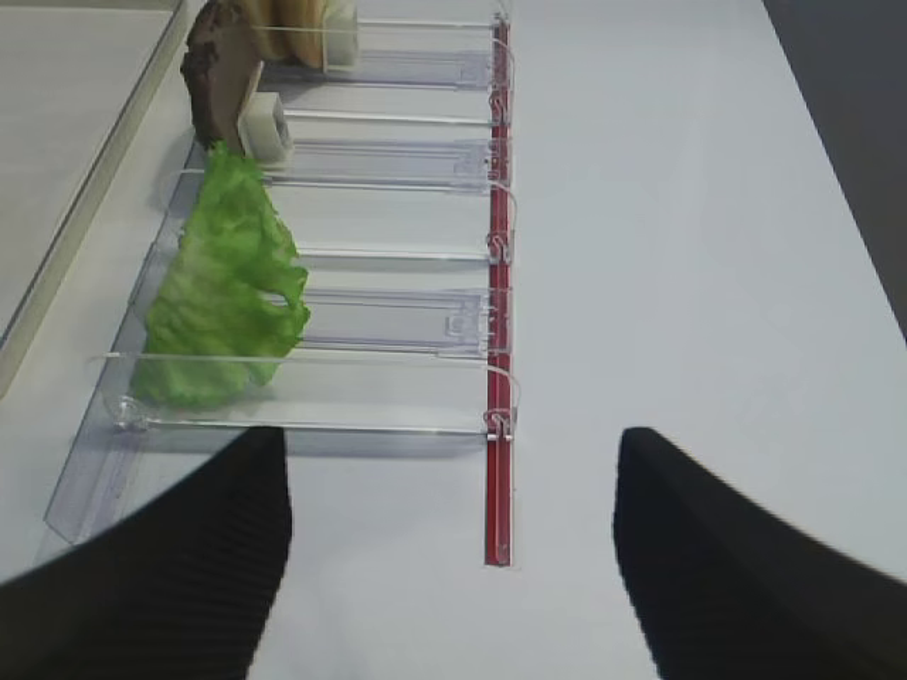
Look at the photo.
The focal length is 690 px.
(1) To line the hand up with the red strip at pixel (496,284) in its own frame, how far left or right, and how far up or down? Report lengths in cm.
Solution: Right by 2.3 centimeters, down by 4.9 centimeters
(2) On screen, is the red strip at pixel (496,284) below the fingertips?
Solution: Nope
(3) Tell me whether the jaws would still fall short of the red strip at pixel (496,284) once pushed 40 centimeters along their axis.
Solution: Nope
